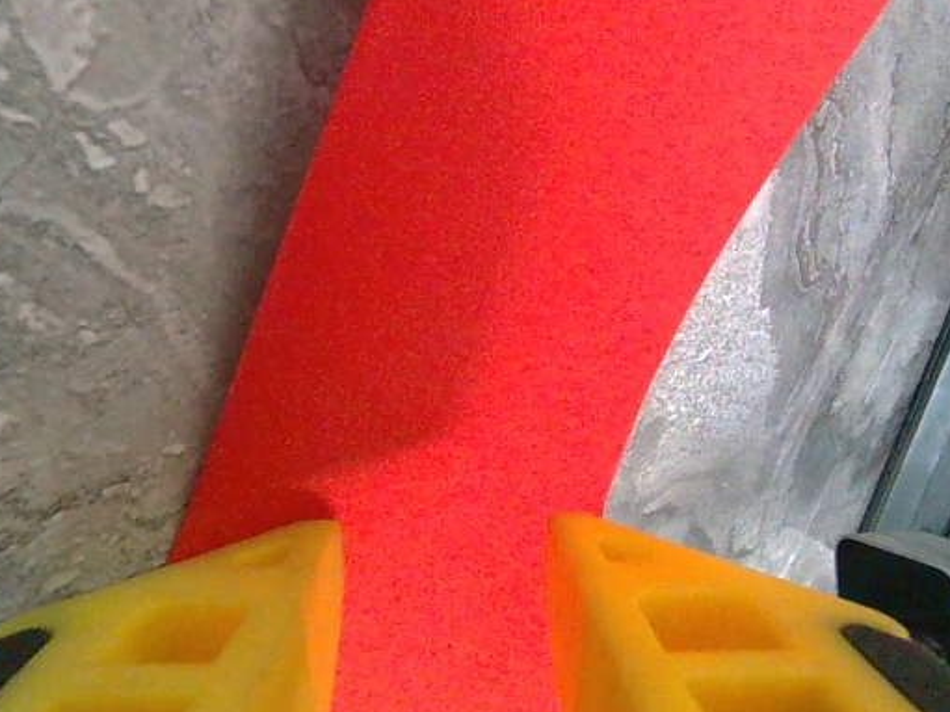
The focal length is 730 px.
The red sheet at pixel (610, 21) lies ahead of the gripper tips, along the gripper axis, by 2.7 centimetres.
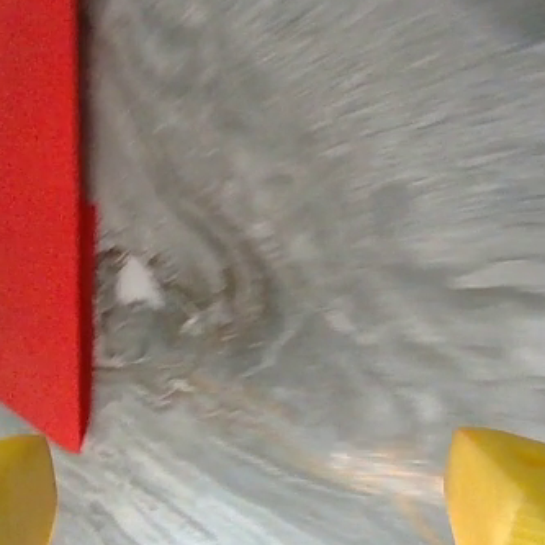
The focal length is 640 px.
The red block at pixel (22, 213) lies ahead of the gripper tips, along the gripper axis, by 15.6 centimetres.
